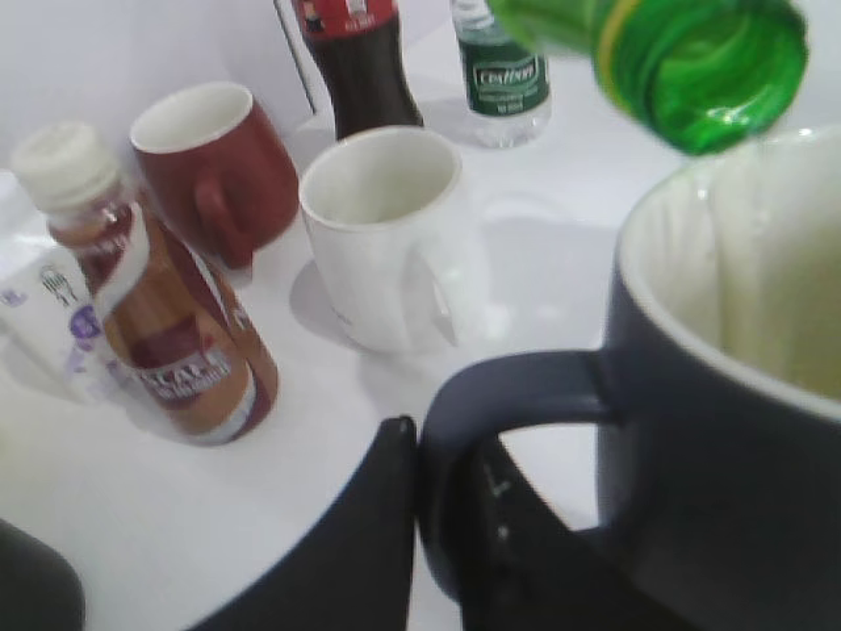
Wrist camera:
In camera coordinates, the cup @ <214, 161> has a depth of thirty-nine centimetres.
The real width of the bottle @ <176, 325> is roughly five centimetres.
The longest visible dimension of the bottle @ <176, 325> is sixteen centimetres.
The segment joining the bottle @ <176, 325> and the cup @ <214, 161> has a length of fifteen centimetres.
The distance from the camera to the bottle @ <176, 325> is twenty-seven centimetres.
